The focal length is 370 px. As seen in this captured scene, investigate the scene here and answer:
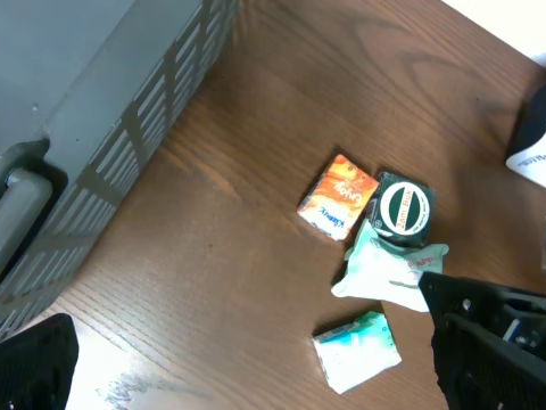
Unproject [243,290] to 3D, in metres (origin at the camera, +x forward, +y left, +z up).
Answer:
(0.372, 0.030, -0.087)

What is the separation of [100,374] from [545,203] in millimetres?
535

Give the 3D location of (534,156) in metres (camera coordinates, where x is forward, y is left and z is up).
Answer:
(0.428, -0.292, 0.054)

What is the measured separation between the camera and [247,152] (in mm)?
391

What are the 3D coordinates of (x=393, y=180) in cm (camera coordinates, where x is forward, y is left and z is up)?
(39.9, -12.6, 2.6)

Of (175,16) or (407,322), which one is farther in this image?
(407,322)

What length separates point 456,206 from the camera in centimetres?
43.8

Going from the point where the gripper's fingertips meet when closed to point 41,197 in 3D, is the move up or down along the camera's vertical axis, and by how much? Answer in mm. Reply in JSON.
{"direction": "up", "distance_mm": 36}

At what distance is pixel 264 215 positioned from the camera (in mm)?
386

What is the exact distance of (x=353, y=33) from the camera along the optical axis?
0.438 metres

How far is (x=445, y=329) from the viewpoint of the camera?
90 mm

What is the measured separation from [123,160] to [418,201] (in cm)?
30.3

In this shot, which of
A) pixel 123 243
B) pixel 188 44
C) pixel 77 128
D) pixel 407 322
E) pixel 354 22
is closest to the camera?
pixel 77 128

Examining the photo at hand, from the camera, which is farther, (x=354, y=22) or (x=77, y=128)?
(x=354, y=22)

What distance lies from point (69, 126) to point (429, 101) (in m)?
0.435

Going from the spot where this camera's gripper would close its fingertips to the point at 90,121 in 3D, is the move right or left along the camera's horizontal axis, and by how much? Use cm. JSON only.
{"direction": "left", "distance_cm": 4.7}

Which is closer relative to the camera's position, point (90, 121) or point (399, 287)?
point (90, 121)

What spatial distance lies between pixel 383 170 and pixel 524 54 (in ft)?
0.850

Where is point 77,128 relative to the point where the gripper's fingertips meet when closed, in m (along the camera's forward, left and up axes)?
(0.008, 0.050, 0.056)

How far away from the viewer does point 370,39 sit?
44.2cm

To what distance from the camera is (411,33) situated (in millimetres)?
456

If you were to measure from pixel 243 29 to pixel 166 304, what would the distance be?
30.6 cm

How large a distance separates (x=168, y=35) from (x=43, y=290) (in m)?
0.204

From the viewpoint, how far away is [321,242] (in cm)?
39.6

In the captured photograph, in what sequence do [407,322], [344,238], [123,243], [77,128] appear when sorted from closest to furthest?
[77,128] → [123,243] → [344,238] → [407,322]

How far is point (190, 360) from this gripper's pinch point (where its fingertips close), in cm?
29.2

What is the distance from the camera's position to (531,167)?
0.445m
